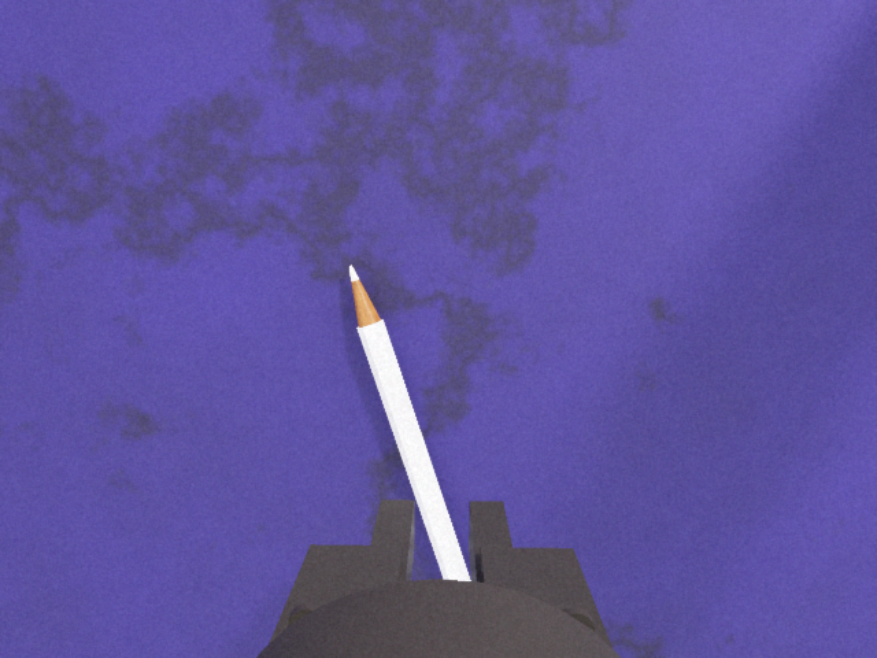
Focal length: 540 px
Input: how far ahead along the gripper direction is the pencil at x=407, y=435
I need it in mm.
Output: About 30 millimeters.
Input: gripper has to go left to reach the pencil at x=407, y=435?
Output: Yes
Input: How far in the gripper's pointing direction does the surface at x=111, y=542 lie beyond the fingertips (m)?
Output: The surface at x=111, y=542: 0.030 meters.
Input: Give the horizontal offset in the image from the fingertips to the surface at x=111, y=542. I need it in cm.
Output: For the surface at x=111, y=542: 10.2 centimeters to the left.
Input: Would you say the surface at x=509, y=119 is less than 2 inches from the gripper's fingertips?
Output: No
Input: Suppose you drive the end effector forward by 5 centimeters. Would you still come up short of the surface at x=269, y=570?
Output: No
